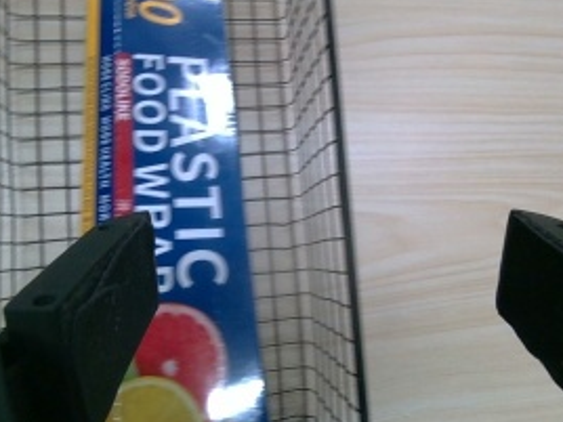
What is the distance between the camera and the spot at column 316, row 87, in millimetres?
It's roughly 264 millimetres from the lens.

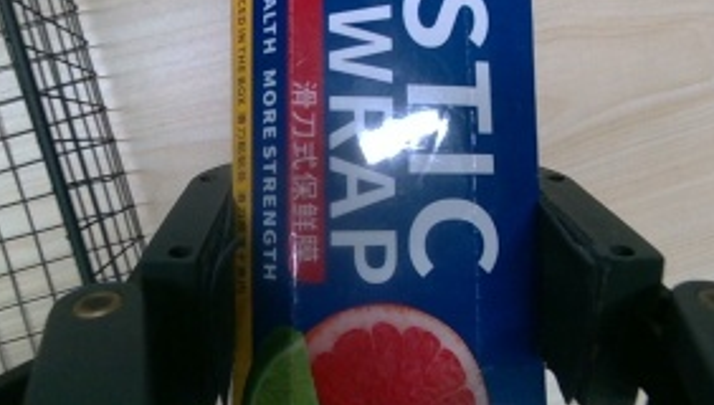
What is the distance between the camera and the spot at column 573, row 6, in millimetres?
It's roughly 238 millimetres from the lens.

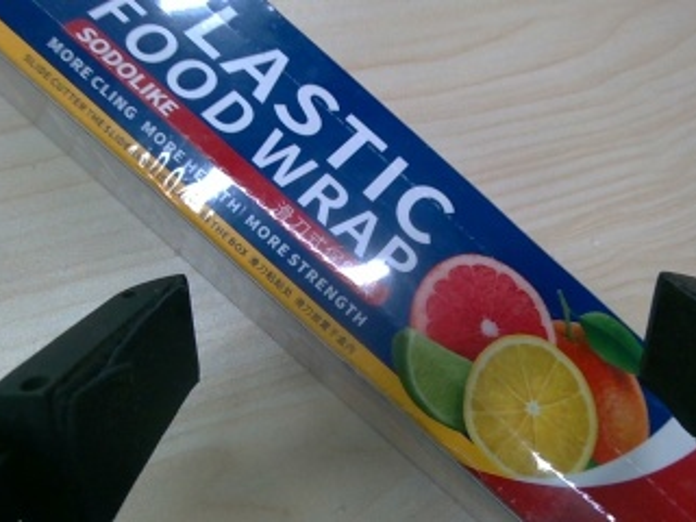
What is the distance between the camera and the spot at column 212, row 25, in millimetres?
It's roughly 107 millimetres from the lens.

